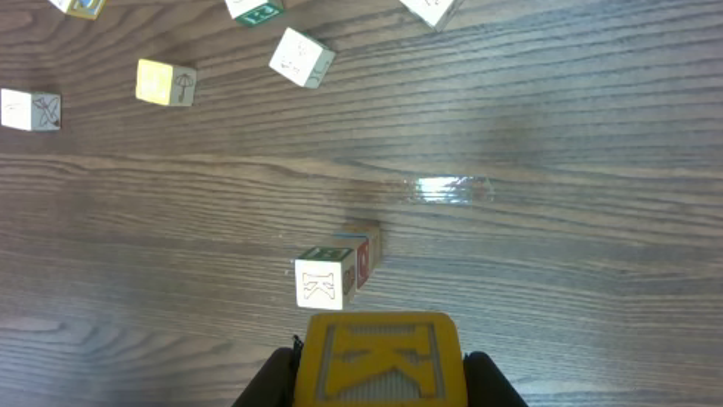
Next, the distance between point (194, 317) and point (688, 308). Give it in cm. I'd say 39.6 centimeters.
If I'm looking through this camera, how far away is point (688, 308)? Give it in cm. Its depth is about 31.6 centimeters.
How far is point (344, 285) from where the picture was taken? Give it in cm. The camera is 29.4 centimeters from point (344, 285).
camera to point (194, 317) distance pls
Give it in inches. 17.2 inches, roughly.
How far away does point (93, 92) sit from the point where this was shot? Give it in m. Roughly 0.424 meters.
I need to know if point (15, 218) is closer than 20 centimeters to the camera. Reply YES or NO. NO
